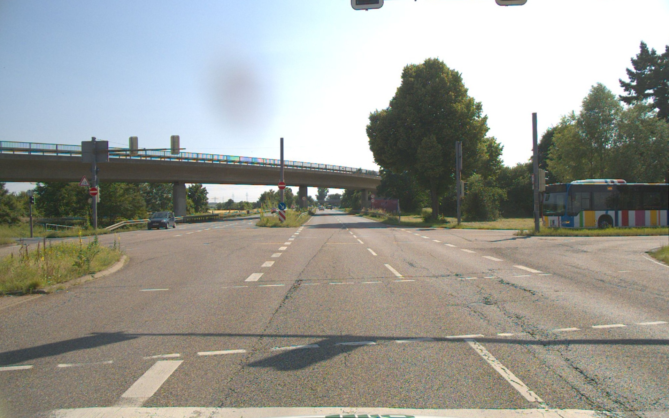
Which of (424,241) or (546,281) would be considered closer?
(546,281)

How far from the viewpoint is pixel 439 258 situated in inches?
659

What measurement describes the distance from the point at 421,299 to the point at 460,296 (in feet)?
3.00

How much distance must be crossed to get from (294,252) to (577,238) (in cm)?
1472

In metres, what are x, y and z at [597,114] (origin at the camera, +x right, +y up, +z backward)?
(21.10, 7.15, -46.21)

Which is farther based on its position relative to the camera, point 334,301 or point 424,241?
point 424,241

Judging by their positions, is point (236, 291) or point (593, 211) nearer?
point (236, 291)

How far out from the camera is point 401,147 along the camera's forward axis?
5167cm

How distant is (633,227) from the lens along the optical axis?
3023 centimetres

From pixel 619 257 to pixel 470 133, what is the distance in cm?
3470

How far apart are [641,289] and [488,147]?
1701 inches

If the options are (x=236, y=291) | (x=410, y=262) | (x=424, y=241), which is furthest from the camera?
(x=424, y=241)

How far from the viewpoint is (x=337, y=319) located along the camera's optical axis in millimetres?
7616

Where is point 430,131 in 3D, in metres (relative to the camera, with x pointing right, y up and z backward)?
(8.36, 6.52, -52.13)

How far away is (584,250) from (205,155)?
5614cm

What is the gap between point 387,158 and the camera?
5236 centimetres

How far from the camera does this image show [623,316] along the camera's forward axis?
7.99m

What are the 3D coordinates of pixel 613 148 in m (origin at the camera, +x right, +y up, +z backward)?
(23.61, 4.73, -48.60)

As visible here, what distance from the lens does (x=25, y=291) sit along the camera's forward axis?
964 cm

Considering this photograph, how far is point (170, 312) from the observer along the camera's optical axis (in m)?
8.22

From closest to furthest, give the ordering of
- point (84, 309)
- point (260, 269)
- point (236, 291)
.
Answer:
point (84, 309), point (236, 291), point (260, 269)

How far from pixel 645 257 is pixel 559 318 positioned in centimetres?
1151

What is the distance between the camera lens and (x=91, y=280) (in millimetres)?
11554
